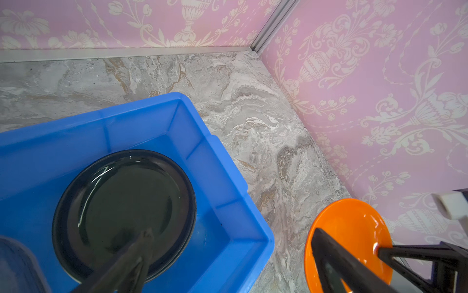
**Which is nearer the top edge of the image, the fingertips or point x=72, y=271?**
the fingertips

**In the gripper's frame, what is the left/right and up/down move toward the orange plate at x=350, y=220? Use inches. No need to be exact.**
right: 7 inches, then down: 5 inches

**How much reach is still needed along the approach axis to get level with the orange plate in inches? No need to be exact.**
4 inches

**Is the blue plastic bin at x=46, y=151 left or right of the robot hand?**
left

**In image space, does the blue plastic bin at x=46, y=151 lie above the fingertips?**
yes

